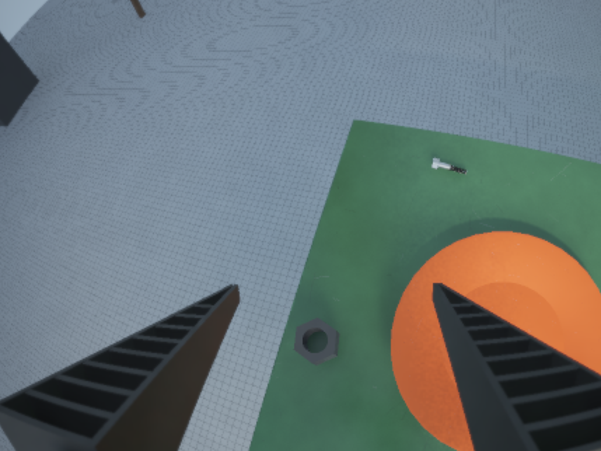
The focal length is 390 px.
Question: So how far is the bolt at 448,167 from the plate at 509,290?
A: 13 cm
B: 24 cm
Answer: A

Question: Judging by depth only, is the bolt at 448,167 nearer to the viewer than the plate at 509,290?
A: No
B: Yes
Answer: A

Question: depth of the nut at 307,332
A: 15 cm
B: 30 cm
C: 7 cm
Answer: B

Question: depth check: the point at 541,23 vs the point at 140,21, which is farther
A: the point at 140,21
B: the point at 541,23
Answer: A

